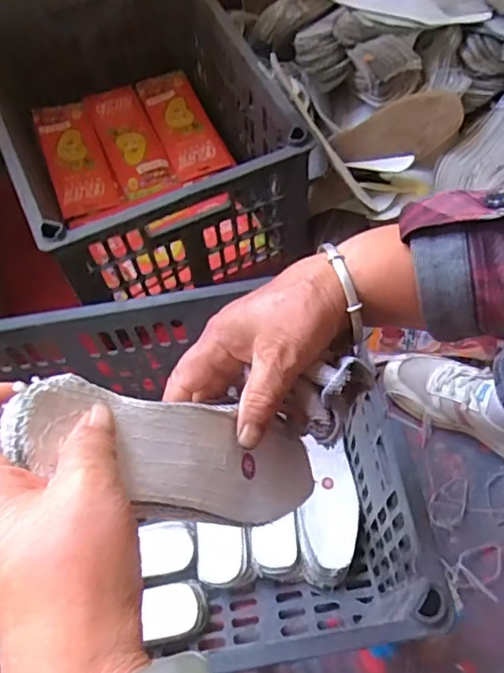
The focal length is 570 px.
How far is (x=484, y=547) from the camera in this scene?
69.9 centimetres

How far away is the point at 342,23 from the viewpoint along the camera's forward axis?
2.602 ft

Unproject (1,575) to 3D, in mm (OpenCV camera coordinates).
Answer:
(-82, 78, 186)

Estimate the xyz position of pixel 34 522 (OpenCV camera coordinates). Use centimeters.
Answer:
(-7.4, 6.3, 19.3)

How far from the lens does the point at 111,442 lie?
24.8 cm

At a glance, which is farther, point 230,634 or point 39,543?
point 230,634

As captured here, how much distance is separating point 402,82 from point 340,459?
1.708ft

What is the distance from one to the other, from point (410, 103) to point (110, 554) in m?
0.73

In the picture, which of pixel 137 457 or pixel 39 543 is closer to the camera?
pixel 39 543

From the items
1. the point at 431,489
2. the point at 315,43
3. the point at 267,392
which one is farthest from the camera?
the point at 315,43

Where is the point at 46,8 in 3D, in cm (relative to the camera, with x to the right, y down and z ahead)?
(-31.9, -50.8, 92.8)

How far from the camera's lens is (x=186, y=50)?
41.22 inches

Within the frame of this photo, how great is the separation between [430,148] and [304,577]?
1.904 feet

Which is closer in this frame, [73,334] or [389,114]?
[73,334]

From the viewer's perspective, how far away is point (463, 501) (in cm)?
72.6

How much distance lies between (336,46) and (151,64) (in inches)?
15.60

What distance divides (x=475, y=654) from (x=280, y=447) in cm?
47.4

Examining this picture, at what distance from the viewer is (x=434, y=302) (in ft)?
1.06

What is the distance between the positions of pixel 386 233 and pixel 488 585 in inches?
21.01

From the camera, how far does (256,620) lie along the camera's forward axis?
0.66m

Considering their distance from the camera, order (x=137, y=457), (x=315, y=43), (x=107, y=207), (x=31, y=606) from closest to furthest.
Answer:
(x=31, y=606), (x=137, y=457), (x=315, y=43), (x=107, y=207)

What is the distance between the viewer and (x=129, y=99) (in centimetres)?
105.4

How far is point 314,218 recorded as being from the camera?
0.82m
